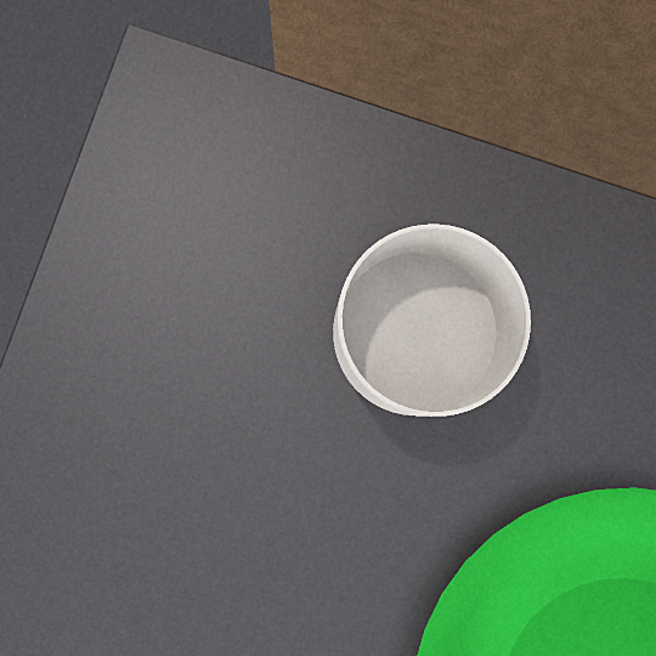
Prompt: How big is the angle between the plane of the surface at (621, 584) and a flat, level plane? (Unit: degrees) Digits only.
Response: 1

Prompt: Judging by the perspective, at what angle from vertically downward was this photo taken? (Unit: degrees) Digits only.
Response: 6

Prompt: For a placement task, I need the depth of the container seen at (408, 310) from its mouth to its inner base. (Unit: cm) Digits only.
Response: 6.9

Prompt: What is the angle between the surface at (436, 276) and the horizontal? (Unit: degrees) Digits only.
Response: 0

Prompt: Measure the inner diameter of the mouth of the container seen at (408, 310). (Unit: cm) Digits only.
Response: 9.0

